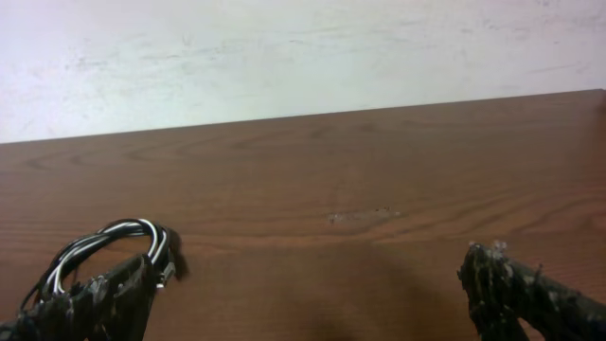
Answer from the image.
Relative to the camera, the spot at <540, 85> sits at a depth of 576 mm.
A string stretched from the spot at <487, 133> to the spot at <540, 85> would measure 205 mm.
The distance from the camera to the spot at <183, 239> is 355 mm.
The distance between the lens and the spot at <177, 154> is 533 mm.
